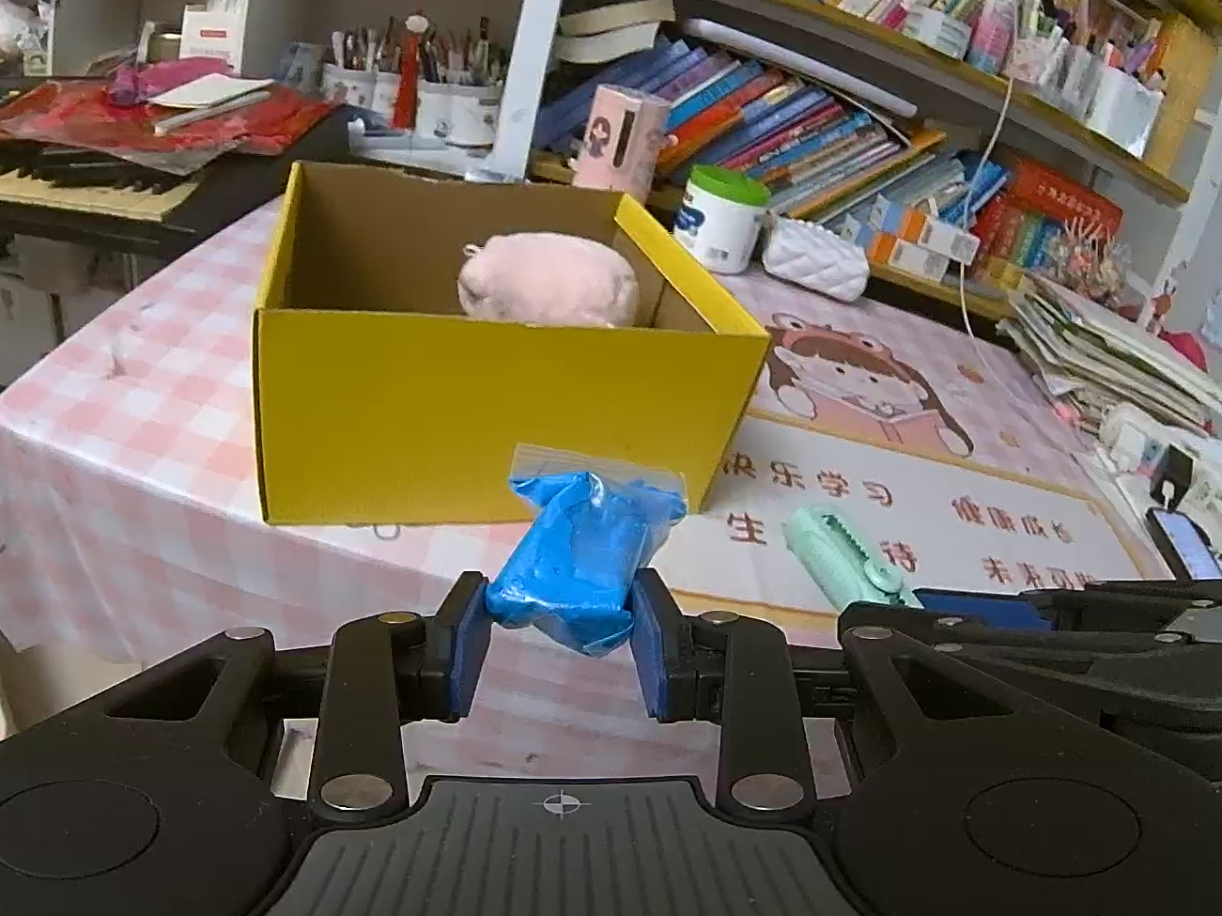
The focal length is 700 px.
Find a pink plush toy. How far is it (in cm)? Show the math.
Position in the image: (549, 282)
Edges: (458, 276), (637, 281)
Apparent span = √((637 − 458)² + (281 − 276)²) = 179 px
Actual span ≈ 10.4 cm
Depth = focal length × actual span ÷ apparent span = 700 × 10.4 ÷ 179 = 40.7 cm
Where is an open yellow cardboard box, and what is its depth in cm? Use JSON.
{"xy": [488, 395], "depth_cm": 30.5}
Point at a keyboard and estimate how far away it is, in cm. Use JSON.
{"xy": [0, 174], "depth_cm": 57.8}
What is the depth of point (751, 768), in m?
0.064
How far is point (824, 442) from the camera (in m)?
0.499
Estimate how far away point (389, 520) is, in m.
0.335
